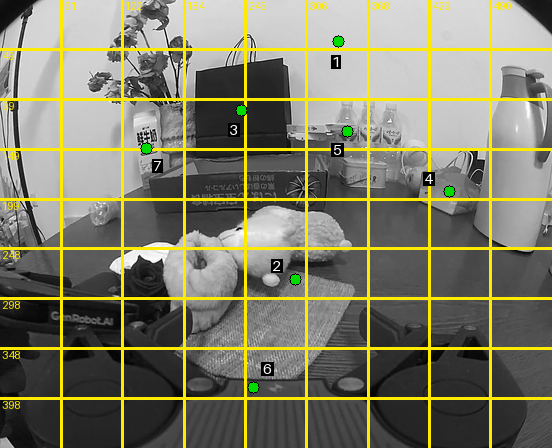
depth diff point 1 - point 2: 0.285 m
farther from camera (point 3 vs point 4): point 3
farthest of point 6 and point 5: point 5
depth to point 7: 0.626 m
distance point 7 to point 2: 0.630 m
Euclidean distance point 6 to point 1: 0.800 m
